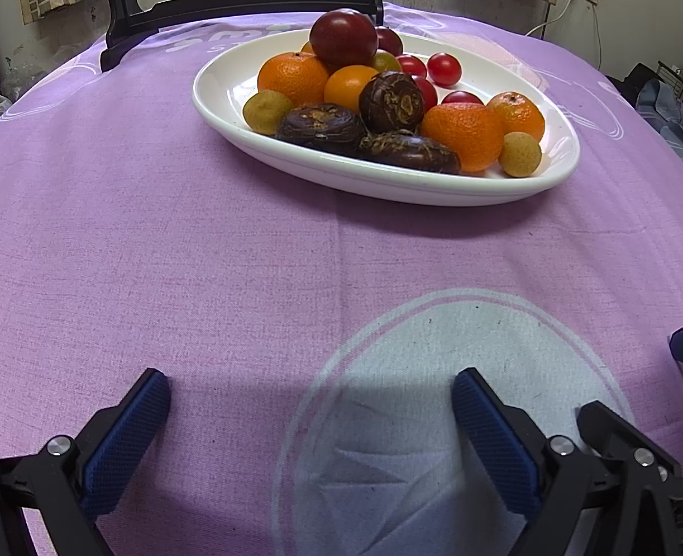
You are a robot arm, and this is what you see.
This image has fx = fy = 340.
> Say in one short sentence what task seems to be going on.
A robot seems to be getting ready to pick up fruit from a plate on a table.
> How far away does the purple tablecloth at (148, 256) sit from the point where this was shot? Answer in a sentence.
The purple tablecloth at (148, 256) lies at roughly 13.5 cm from the camera.
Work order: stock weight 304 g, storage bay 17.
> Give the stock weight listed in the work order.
304 g
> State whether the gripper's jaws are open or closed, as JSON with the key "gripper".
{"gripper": "open"}
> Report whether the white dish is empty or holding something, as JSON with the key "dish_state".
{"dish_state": "holding something"}
